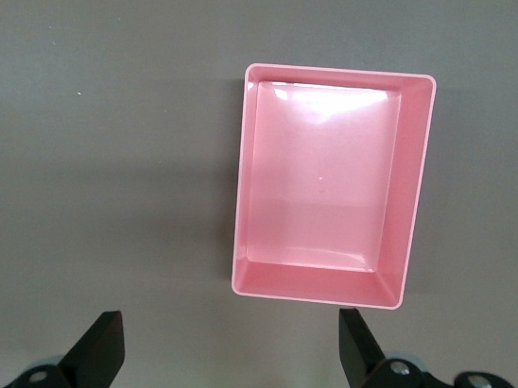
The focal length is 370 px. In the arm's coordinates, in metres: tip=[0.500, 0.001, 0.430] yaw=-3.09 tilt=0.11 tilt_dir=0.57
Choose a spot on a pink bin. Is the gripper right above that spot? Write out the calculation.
Pink bin: pixel (334, 139)
Going straight down, the gripper lands at: (271, 174)
Error right in the image ≈ 0.099 m
Error up in the image ≈ 0.056 m
Image right, in the arm's axes = (cos(yaw), sin(yaw)) = (cos(-3.09), sin(-3.09)) = (-0.999, -0.052)
Image up, in the arm's axes = (-sin(yaw), cos(yaw)) = (0.052, -0.999)
Move = error right × image right + error up × image up = 0.099 × (-0.999, -0.052) + 0.056 × (0.052, -0.999) = (-0.096, -0.061) m
Goal = tip + move = (0.500, 0.001) + (-0.096, -0.061) = (0.404, -0.060) m
Distance to move = √((-0.096)² + (-0.061)²) = 0.114 m
Lined up (within 0.02 m)? 0.114 ≥ 0.02, so no
